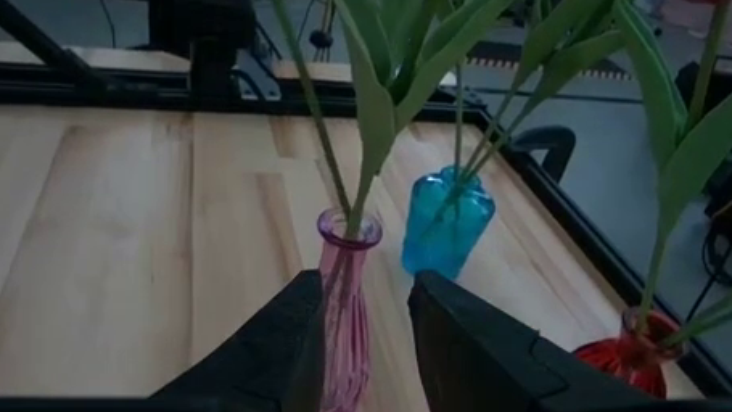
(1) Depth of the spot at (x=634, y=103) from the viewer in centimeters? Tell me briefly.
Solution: The camera is separated from the spot at (x=634, y=103) by 321.9 cm.
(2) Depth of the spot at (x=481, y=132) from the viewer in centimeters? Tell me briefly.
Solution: The camera is separated from the spot at (x=481, y=132) by 71.9 cm.
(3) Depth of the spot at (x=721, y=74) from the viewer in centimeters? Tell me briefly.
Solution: The camera is separated from the spot at (x=721, y=74) by 277.0 cm.
